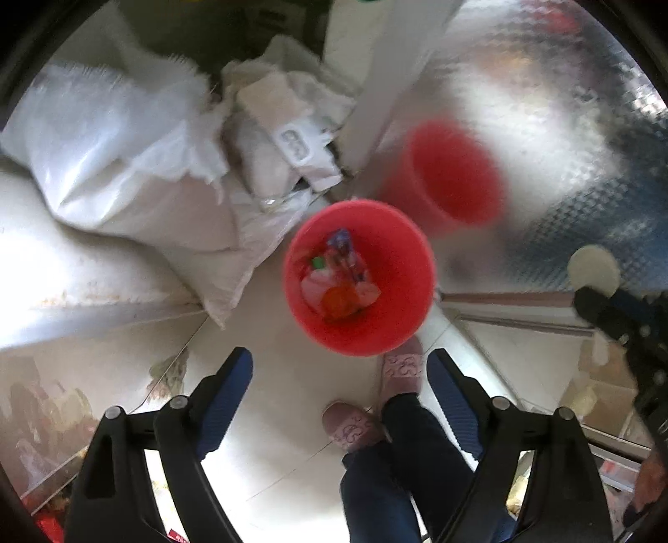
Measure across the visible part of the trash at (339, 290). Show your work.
Actual size ≈ 13.7 cm
Opposite edges: (321, 256), (352, 314)
Size in the image = √((352 − 321)² + (314 − 256)²) = 66 px
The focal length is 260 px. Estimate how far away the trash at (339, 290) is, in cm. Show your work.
Distance from the camera = focal length × actual size / size in the image = 260 × 13.7 / 66 = 54.0 cm
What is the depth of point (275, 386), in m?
0.542
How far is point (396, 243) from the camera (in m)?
0.401
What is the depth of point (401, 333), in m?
0.353
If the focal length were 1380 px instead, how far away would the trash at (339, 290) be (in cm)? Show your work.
Distance from the camera = focal length × actual size / size in the image = 1380 × 13.7 / 66 = 286.5 cm
